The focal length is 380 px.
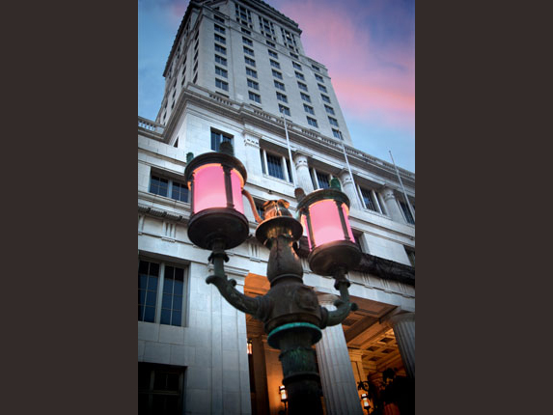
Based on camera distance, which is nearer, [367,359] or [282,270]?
[282,270]

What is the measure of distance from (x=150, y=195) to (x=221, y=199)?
11.0 m

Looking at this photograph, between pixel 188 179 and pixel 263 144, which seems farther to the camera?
pixel 263 144

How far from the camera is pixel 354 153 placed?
27.4 meters

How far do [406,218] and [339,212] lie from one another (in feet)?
74.0

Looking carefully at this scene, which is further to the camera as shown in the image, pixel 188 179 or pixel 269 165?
pixel 269 165

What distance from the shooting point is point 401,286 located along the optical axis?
64.6ft

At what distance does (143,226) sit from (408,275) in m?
13.2

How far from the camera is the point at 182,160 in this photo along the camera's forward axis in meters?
18.0

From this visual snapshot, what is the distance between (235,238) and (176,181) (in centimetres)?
1355

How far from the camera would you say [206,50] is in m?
40.1

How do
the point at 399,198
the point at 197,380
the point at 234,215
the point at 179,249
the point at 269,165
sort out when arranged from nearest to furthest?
the point at 234,215 < the point at 197,380 < the point at 179,249 < the point at 269,165 < the point at 399,198

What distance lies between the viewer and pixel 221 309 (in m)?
13.5

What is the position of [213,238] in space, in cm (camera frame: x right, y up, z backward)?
(-78, -39, -476)

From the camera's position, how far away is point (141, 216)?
47.3ft

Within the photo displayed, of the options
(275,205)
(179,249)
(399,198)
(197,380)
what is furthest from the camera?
(399,198)

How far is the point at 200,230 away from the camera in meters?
4.72

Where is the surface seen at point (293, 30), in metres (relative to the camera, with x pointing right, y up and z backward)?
(2.62, 26.76, -58.18)

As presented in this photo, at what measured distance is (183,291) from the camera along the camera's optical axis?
1390cm

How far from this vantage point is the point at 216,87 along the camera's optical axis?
116ft

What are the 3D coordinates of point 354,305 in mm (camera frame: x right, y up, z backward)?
(1060, -1329, -5237)

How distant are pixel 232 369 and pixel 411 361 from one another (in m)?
8.79

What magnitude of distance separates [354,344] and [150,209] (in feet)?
46.0
